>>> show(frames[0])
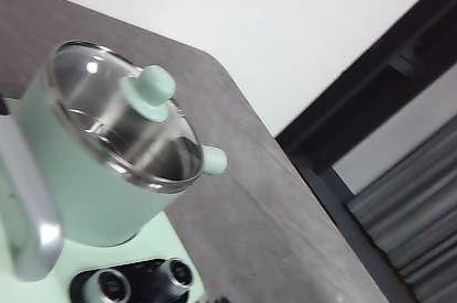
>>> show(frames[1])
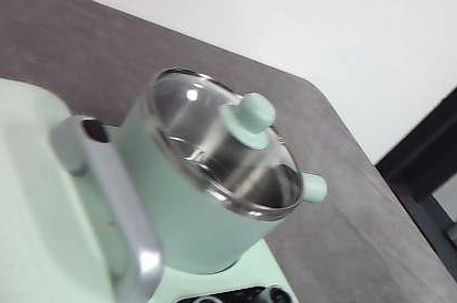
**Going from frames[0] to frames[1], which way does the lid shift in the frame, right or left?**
right

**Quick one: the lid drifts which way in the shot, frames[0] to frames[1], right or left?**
right

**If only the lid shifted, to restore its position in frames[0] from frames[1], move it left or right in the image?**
left

